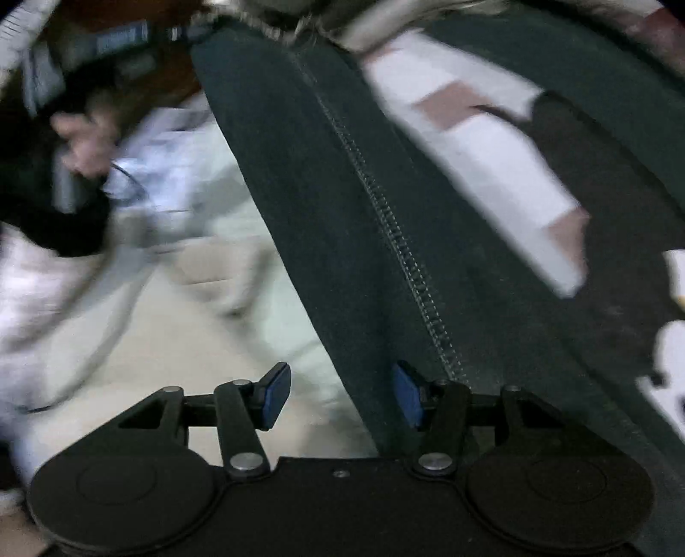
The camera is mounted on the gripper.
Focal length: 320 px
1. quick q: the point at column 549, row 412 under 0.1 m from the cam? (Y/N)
Y
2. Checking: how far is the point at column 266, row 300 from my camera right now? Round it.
0.26 m
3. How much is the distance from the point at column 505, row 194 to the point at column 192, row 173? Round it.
0.41 m
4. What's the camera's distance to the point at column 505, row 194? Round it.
0.21 m
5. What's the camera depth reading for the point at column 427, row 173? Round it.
0.24 m
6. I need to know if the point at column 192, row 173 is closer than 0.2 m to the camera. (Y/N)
N
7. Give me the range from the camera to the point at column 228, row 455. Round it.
0.06 m
